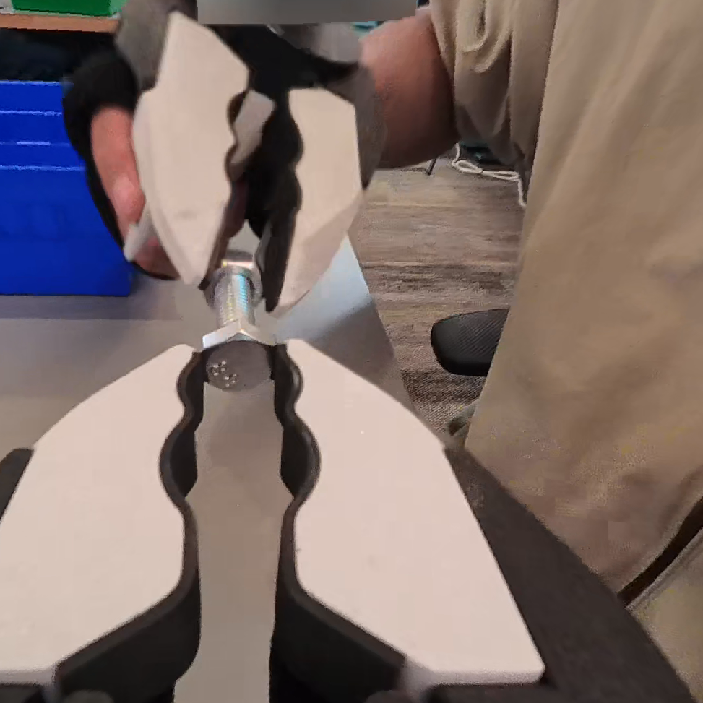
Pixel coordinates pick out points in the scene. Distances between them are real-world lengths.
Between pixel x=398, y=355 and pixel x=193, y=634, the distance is 1637 mm.
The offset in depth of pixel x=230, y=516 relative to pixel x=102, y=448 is 196 mm.
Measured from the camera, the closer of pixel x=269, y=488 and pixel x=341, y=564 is pixel x=341, y=564.
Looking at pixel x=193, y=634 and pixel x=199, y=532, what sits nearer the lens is pixel x=193, y=634.
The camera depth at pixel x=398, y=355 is 1703 mm.
